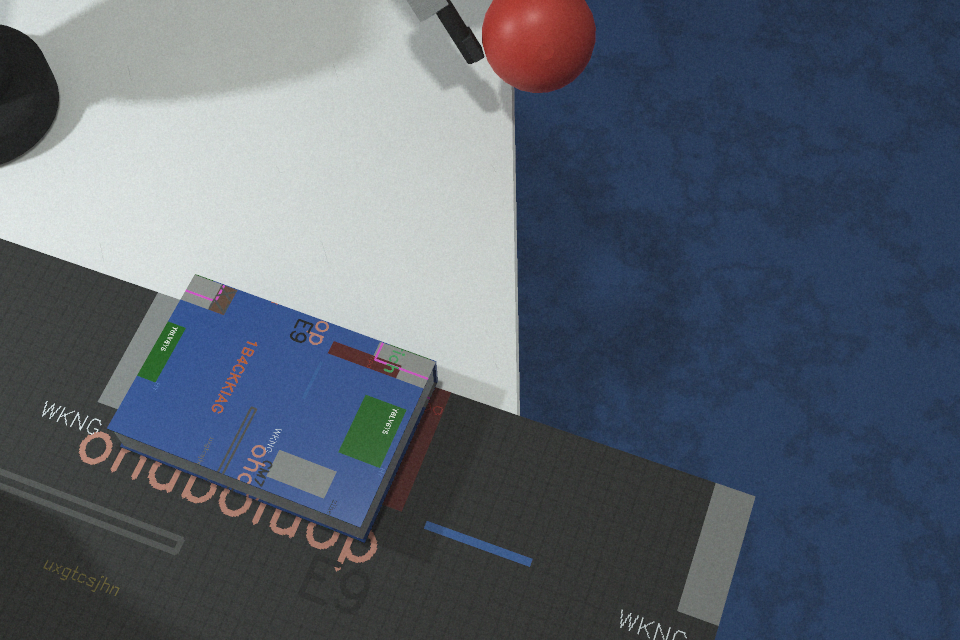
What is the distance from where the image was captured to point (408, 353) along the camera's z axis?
31.68 inches

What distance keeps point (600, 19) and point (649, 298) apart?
0.500 m

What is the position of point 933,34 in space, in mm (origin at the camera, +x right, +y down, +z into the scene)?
(710, -447, 1956)

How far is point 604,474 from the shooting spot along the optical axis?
2.629 feet

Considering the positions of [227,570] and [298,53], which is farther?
[298,53]

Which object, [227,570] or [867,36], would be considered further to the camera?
[867,36]

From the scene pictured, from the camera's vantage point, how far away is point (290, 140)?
3.023 feet

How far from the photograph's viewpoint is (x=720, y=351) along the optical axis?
5.610ft

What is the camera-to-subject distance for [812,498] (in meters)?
1.615

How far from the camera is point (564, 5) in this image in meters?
0.820

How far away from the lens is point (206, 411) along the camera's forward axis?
2.582ft

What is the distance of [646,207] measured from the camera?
5.953 ft

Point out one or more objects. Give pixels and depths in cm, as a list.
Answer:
- book [277, 406]: 78.8 cm

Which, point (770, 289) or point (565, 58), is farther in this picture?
point (770, 289)

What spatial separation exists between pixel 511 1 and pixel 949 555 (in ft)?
3.532

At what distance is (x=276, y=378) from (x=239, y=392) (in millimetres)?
25

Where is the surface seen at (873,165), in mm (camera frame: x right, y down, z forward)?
(582, -228, 1846)

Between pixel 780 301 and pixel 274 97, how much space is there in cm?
99.9
